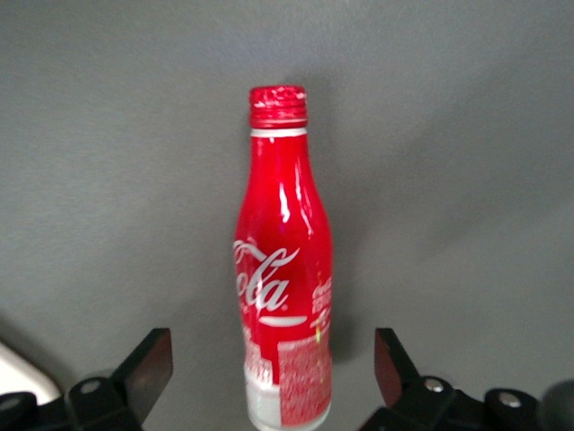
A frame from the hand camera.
coke bottle in view	1
nearer the camera, the point at (248, 288) or the point at (249, 145)	The point at (248, 288)
the point at (163, 349) z distance from camera	133 mm
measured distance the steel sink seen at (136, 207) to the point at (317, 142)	No steel sink in this image
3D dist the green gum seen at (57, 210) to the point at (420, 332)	Green gum not found
